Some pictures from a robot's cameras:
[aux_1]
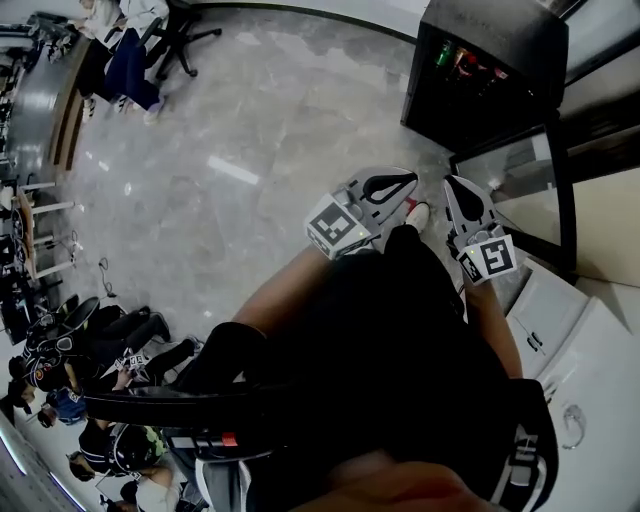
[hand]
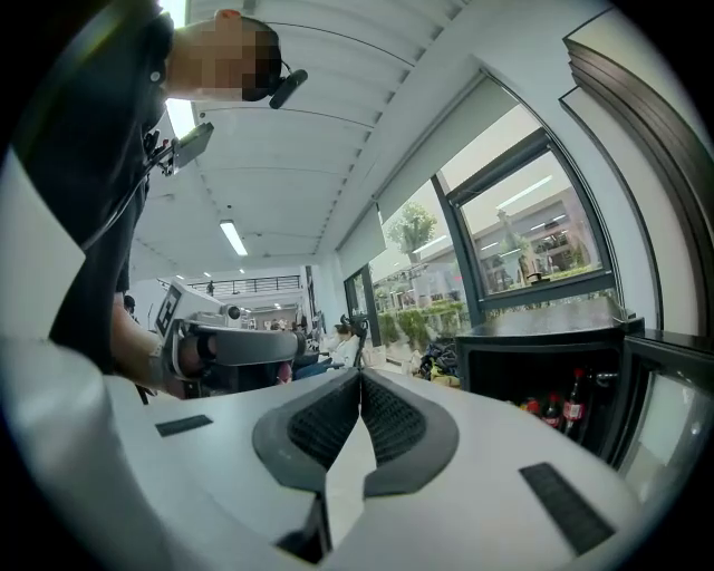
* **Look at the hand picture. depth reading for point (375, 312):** 2.59 meters
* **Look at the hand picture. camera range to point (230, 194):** 1.80 meters
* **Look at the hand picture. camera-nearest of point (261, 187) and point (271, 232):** point (261, 187)
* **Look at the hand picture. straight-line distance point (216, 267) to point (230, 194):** 2.30 meters
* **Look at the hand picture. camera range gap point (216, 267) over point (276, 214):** 0.69 meters
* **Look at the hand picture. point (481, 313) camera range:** 1.08 meters
